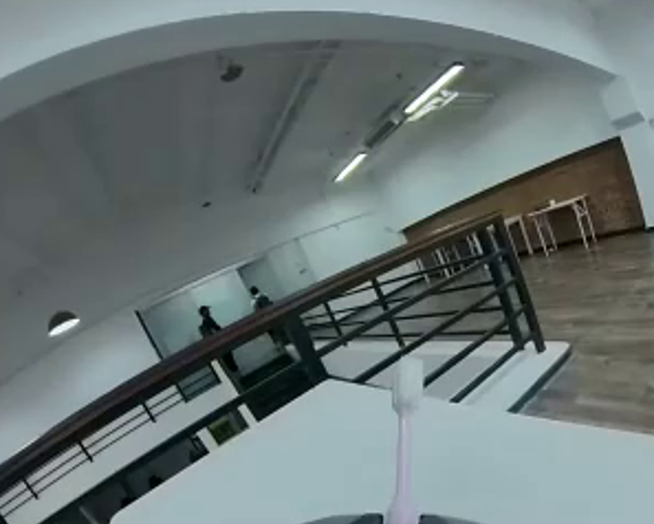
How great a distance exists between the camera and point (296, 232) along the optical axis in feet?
22.38

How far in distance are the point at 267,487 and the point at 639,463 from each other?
47.4cm

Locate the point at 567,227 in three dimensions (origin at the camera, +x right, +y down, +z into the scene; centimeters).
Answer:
(373.5, -74.2, 454.0)

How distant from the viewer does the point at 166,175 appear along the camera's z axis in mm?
5476

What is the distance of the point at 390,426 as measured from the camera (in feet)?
1.43

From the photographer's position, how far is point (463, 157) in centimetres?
578.9

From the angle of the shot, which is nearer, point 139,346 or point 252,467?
point 252,467

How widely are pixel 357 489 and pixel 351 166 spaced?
20.815 ft

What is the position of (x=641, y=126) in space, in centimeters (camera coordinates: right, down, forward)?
(370.8, -199.6, 305.3)

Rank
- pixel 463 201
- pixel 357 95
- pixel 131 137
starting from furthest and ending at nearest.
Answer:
pixel 463 201
pixel 357 95
pixel 131 137

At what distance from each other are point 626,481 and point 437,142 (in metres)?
6.51

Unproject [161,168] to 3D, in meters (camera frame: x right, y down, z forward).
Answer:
(-2.562, -1.511, 5.241)

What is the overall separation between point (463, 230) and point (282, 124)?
412.1 centimetres

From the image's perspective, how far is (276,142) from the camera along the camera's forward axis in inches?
217.91

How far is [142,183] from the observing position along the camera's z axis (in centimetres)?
538.5

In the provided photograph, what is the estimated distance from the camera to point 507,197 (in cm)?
534.7

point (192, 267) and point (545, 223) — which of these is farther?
point (192, 267)

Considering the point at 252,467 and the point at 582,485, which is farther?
the point at 252,467

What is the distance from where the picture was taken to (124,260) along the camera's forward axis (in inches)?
242.88

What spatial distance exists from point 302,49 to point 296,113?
147.5 centimetres

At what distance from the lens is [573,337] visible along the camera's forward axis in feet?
5.92

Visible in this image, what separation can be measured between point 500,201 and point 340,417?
5963 millimetres

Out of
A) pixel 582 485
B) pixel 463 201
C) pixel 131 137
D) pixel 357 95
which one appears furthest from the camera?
pixel 463 201
